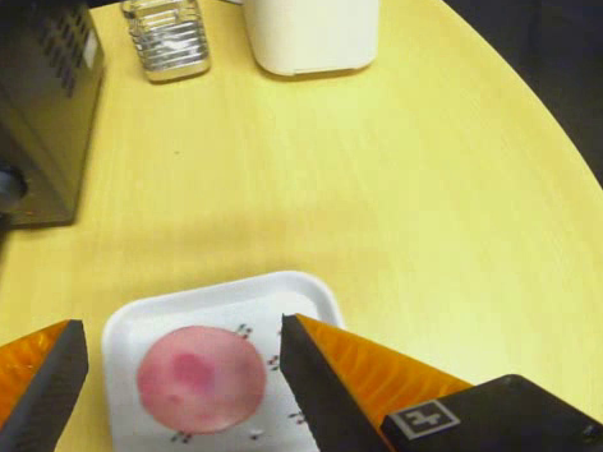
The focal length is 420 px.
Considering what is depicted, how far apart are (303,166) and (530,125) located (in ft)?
0.770

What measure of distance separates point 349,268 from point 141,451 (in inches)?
7.72

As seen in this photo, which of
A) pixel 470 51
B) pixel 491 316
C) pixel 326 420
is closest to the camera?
pixel 326 420

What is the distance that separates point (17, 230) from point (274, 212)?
219 mm

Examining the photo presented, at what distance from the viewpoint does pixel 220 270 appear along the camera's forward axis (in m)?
0.289

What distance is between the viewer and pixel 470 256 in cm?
29.3

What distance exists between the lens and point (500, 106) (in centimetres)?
36.8

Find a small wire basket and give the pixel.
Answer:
[166,28]

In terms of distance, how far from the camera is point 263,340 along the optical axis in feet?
0.865

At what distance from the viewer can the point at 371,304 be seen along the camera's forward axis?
277mm

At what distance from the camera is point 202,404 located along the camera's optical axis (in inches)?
9.27

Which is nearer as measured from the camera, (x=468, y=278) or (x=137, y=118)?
(x=468, y=278)

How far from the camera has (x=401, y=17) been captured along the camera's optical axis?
17.50 inches

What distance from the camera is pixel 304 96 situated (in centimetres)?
37.5

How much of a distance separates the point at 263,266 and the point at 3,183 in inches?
7.52

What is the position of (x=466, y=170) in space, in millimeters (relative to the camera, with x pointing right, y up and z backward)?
(141, 46, -330)

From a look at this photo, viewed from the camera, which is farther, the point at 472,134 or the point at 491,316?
the point at 472,134

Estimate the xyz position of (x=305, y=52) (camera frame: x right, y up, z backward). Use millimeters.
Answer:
(11, 180, -358)
